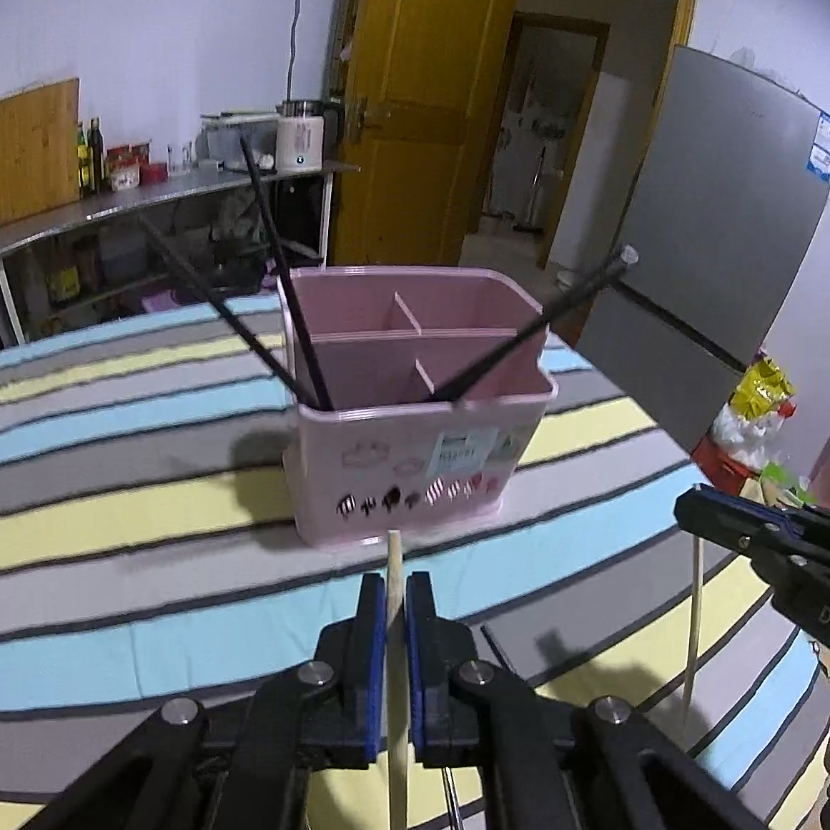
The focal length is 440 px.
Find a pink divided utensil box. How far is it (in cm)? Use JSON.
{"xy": [372, 466], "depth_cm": 23.2}
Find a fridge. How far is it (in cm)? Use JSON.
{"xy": [683, 330], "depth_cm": 94.2}
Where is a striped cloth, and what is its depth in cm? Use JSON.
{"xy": [103, 553], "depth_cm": 23.6}
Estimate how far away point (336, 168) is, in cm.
112.0
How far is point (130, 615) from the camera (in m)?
0.21
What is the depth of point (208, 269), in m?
1.20
